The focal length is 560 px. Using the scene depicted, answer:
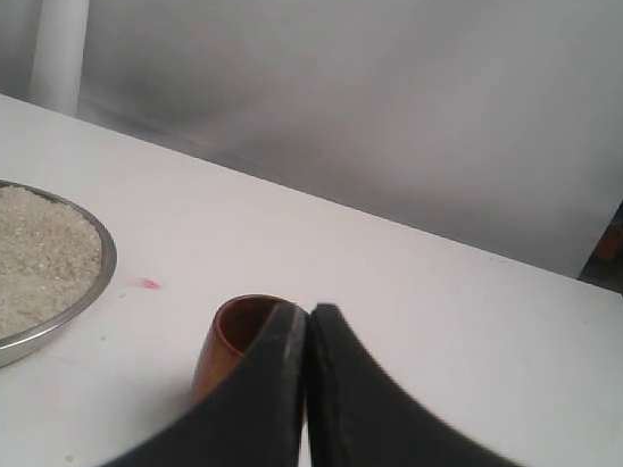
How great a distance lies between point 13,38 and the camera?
0.820 meters

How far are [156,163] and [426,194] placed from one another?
0.376 metres

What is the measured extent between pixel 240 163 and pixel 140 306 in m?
0.470

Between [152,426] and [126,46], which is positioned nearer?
[152,426]

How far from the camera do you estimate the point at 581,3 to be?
2.166 feet

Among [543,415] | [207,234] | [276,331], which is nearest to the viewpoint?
[276,331]

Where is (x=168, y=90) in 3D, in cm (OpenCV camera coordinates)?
(-22.2, -22.3, 86.3)

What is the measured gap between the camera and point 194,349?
41.6cm

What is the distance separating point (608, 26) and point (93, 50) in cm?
72.0

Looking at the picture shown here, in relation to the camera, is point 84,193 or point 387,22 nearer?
point 84,193

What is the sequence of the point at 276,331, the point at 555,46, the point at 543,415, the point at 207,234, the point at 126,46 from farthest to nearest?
the point at 126,46
the point at 555,46
the point at 207,234
the point at 543,415
the point at 276,331

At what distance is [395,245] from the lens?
66.2 centimetres

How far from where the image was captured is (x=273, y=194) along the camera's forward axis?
69.9cm

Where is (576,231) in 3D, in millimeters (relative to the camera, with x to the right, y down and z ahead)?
(353, -3, 760)

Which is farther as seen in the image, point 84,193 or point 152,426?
point 84,193

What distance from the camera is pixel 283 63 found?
0.794 metres

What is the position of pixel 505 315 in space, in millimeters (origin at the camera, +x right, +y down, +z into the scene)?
(197, 83, 581)

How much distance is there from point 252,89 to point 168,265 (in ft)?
1.326

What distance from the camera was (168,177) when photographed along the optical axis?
66.7 centimetres

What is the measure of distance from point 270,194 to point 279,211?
0.147ft

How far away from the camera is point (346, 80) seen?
2.551ft

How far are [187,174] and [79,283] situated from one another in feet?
0.990

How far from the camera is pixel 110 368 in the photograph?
1.240ft
